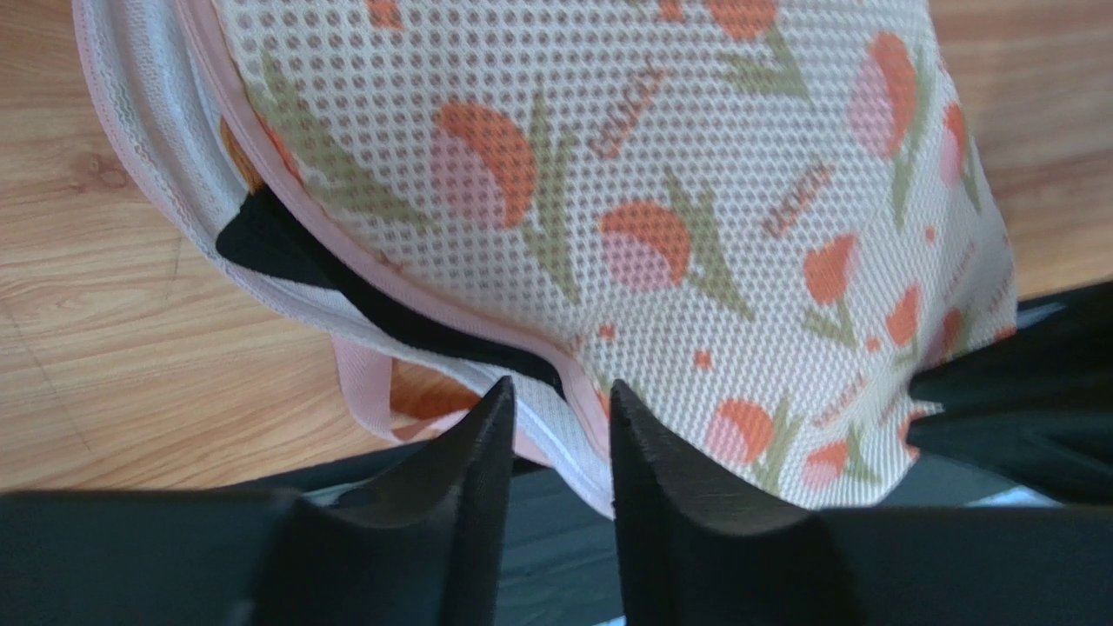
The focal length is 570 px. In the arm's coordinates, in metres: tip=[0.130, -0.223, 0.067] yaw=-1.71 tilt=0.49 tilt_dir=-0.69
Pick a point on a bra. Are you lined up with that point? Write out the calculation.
Bra: at (277, 248)
Going straight down, the gripper lands at: (553, 372)
Gap right in the image ≈ -0.065 m
Gap up in the image ≈ 0.037 m
Image right, in the arm's axes = (cos(yaw), sin(yaw)) = (cos(-1.71), sin(-1.71)) = (-0.139, -0.990)
Image up, in the arm's axes = (-sin(yaw), cos(yaw)) = (0.990, -0.139)
Move = gap right × image right + gap up × image up = -0.065 × (-0.139, -0.990) + 0.037 × (0.990, -0.139) = (0.046, 0.059) m
New position = tip + move = (0.130, -0.223) + (0.046, 0.059) = (0.176, -0.164) m
Distance to move = √(0.046² + 0.059²) = 0.075 m
Lined up (within 0.02 m)? 0.075 ≥ 0.02, so no
